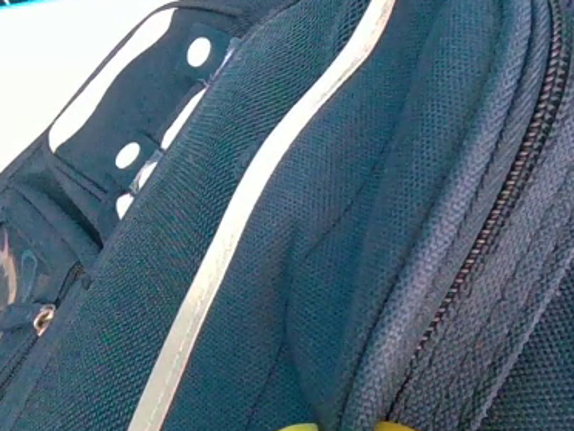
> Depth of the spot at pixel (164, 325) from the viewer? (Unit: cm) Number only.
13.5
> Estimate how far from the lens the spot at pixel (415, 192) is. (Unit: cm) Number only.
9.4
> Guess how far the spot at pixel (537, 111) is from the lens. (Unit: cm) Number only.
9.6
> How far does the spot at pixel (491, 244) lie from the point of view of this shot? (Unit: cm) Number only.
9.2
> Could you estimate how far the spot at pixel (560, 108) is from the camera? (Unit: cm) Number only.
9.6
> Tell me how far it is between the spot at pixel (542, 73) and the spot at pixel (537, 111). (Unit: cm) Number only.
0.7
